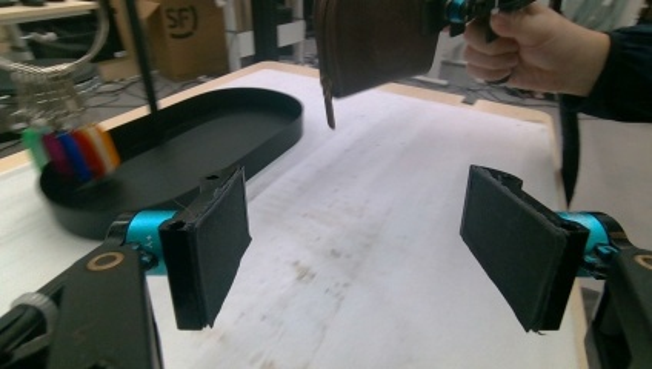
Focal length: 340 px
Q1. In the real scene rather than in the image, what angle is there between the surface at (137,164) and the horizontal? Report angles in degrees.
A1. approx. 2°

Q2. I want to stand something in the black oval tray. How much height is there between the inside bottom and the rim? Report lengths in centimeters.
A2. approx. 2.8 centimetres

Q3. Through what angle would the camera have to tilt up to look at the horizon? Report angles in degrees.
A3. approx. 35°

